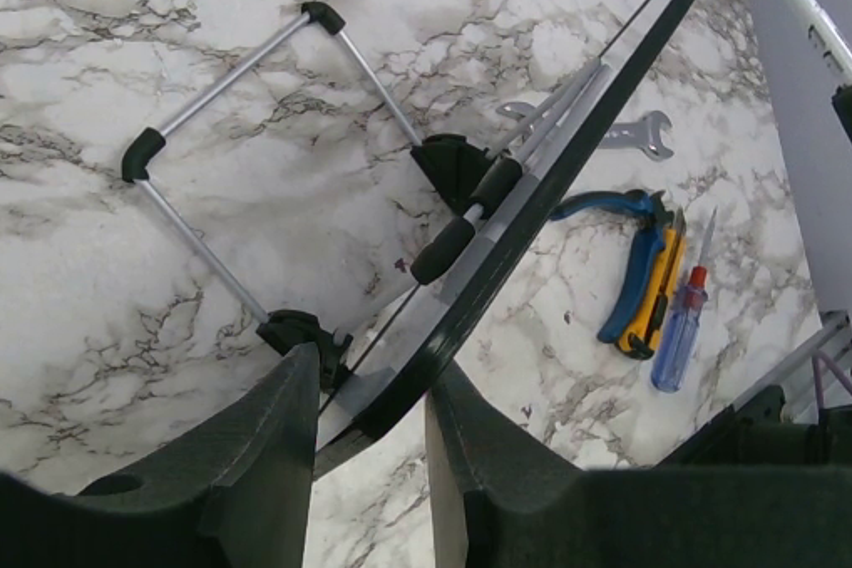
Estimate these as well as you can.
Along the tool's pointing axis, how far past the tip is the marker near <824, 34>?
0.170 m.
Figure out whether the marker near <824, 34> lies left or right of the hand.
The answer is right.
